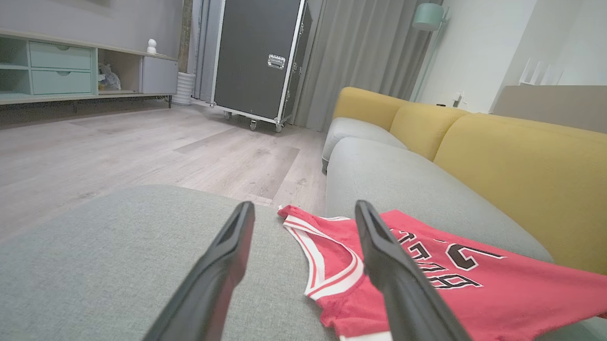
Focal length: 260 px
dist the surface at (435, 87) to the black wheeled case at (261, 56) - 1.77 metres.
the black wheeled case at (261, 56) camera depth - 2.43 metres.
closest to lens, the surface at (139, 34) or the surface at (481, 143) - The surface at (481, 143).
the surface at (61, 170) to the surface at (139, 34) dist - 1.97 metres.
